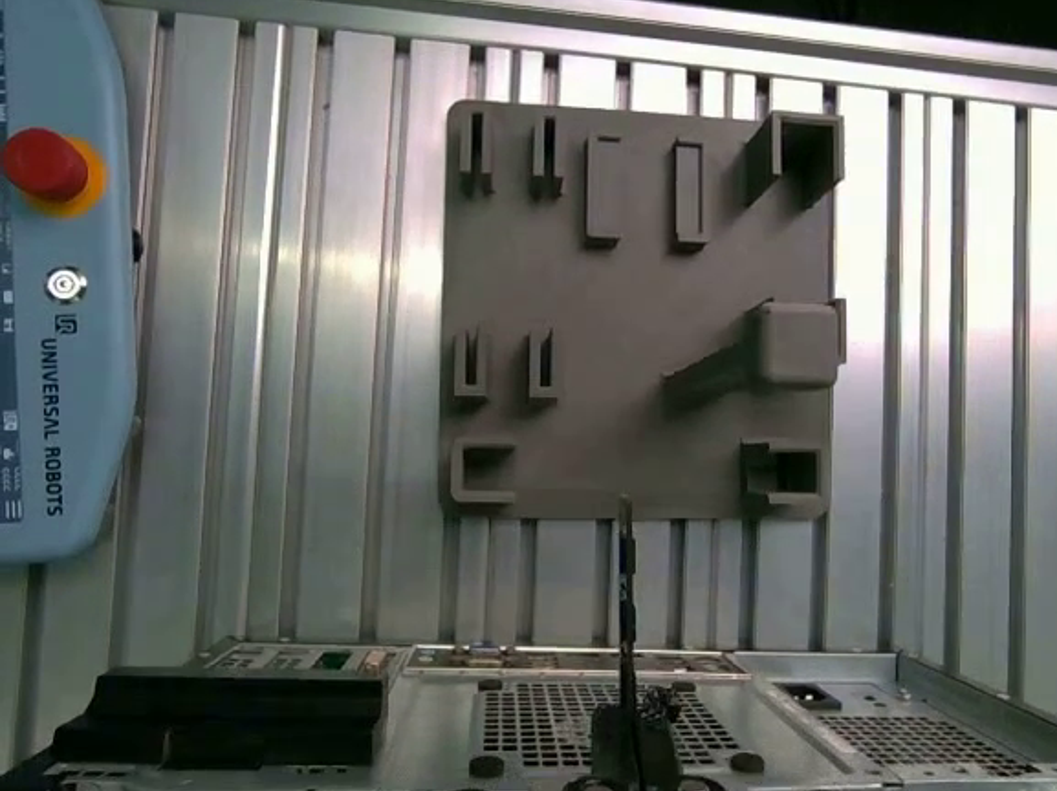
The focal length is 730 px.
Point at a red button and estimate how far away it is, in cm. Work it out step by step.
Pixel: (46, 169)
Edge pixels: (21, 189), (68, 141)
Size in pixels = sqrt((68 - 21)^2 + (189 - 141)^2) = 67 px
Physical size ≈ 2.8 cm
Depth = focal length * physical size / size in pixels = 730 * 2.8 / 67 = 30.5 cm
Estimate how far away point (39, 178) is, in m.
0.305
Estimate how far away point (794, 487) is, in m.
0.363
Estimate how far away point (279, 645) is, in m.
0.346
